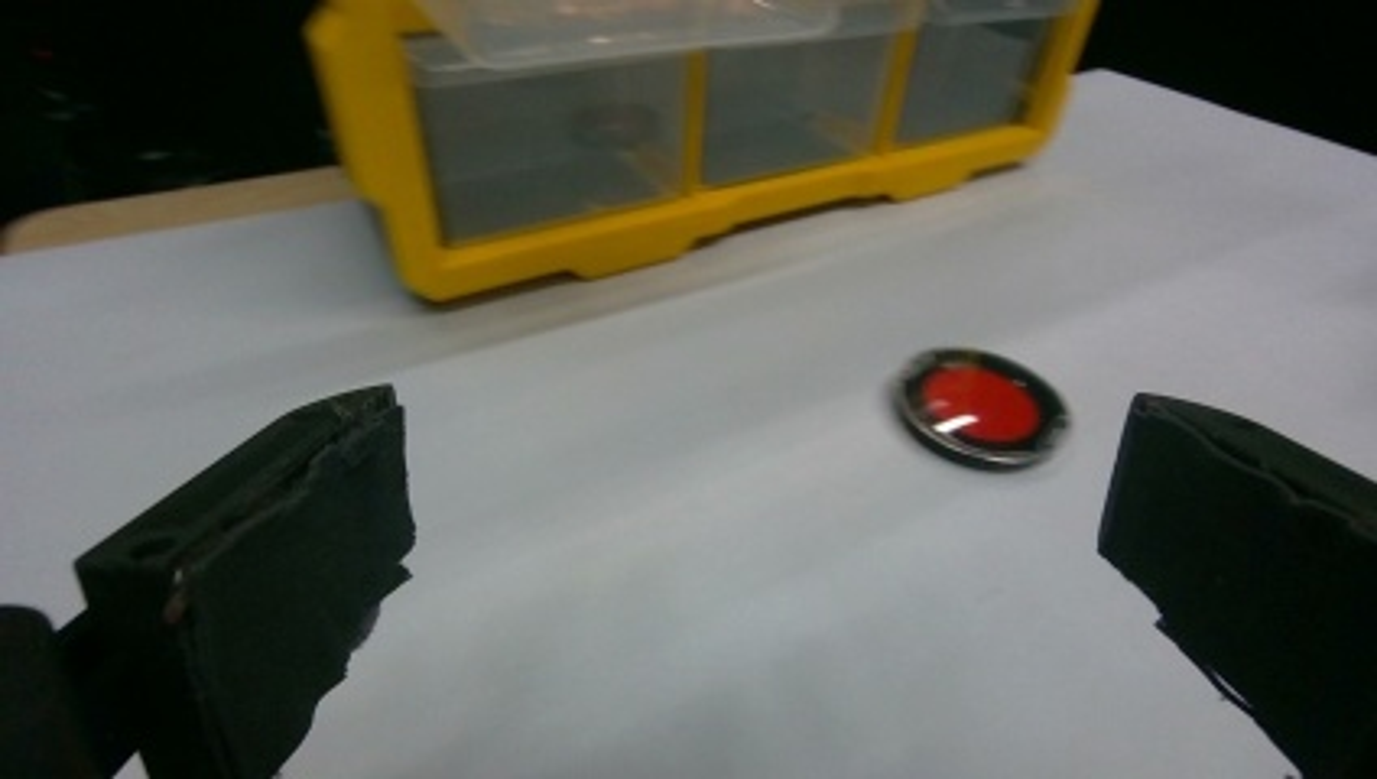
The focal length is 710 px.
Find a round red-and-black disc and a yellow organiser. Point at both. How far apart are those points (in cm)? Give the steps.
Round red-and-black disc: pixel (982, 413), depth ≈ 25.4 cm
Yellow organiser: pixel (576, 147), depth ≈ 29.0 cm
Gap across the image ≈ 18.7 cm
Depth gap = 29.0 - 25.4 = 3.6 cm
Distance = sqrt(gap across the image^2 + depth gap^2) = sqrt(18.7^2 + 3.6^2) = 19.0 cm
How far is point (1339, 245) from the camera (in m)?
0.386
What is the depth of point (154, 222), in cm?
37.4
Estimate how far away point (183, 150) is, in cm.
157.5
